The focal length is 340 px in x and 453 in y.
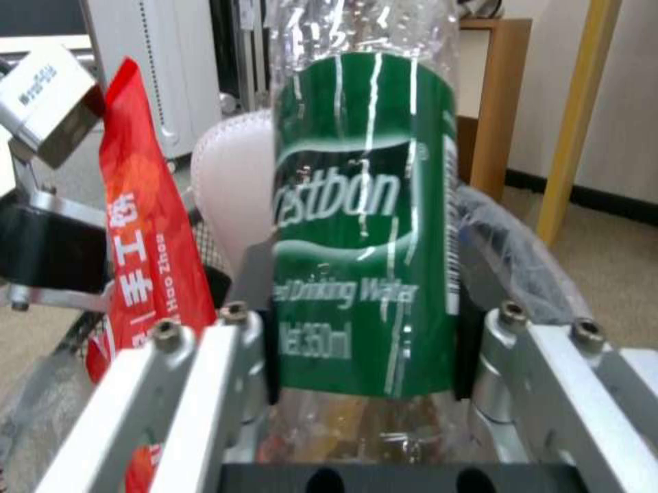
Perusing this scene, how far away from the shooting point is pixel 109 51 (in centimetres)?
148.6

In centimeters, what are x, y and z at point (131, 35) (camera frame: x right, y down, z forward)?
(-79.6, -64.5, 132.9)

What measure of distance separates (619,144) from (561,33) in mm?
322

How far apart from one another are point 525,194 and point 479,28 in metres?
0.65

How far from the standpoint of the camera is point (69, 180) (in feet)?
4.58

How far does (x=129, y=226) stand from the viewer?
0.17 metres

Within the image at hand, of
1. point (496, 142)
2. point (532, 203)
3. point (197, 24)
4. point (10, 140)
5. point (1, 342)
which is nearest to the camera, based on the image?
point (10, 140)

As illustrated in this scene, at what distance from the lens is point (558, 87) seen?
43.76 inches

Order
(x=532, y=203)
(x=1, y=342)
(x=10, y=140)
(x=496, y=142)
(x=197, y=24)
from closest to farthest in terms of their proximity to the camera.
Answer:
(x=10, y=140) < (x=1, y=342) < (x=496, y=142) < (x=532, y=203) < (x=197, y=24)

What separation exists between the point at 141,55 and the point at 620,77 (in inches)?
65.61

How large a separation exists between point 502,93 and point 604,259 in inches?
17.19

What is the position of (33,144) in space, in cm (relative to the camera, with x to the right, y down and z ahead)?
(-14.9, -4.0, 16.7)

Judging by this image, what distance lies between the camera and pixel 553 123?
3.758ft

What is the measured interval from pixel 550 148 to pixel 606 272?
45.0 cm

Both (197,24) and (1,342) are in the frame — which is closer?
(1,342)

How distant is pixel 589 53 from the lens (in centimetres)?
68.9

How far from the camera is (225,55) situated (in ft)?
7.37

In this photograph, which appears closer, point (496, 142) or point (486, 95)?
point (486, 95)

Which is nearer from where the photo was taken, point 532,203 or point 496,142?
point 496,142

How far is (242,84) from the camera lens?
1.94 metres

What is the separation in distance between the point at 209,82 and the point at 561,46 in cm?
135.3

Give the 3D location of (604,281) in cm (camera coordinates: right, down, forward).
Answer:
(68.1, 6.0, 82.2)

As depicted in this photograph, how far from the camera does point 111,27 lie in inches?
56.10
